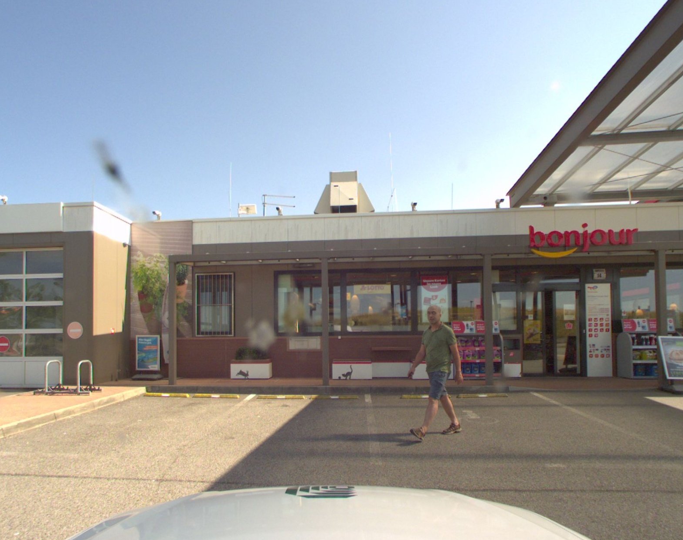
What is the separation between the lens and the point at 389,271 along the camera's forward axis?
1150 centimetres

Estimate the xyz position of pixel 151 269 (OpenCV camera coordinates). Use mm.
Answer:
(-5392, 4, 11643)

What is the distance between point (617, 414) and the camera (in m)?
6.85

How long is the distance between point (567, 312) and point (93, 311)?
11.9 metres

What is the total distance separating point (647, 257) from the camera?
11.4m

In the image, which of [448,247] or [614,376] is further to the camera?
[614,376]

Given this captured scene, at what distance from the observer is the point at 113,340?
34.5 feet

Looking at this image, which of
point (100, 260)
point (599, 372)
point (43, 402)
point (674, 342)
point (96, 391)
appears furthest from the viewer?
point (599, 372)

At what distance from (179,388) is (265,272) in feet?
12.5

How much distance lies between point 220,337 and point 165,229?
3.39m

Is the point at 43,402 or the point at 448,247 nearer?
the point at 43,402

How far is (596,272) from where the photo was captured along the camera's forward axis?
444 inches

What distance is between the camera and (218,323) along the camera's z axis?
37.4 feet

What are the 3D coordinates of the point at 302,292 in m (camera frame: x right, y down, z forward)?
(-1.42, 0.82, 14.78)

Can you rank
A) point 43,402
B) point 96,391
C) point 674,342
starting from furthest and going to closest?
1. point 674,342
2. point 96,391
3. point 43,402

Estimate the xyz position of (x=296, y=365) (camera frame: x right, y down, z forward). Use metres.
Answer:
(-1.27, 2.56, 11.14)

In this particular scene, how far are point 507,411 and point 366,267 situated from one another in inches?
215

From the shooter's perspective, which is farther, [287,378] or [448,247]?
[287,378]

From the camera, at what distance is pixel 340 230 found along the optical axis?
462 inches

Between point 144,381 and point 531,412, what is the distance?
876cm

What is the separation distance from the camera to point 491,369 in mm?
9992

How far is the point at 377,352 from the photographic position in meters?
11.1

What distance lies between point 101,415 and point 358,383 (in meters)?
5.32
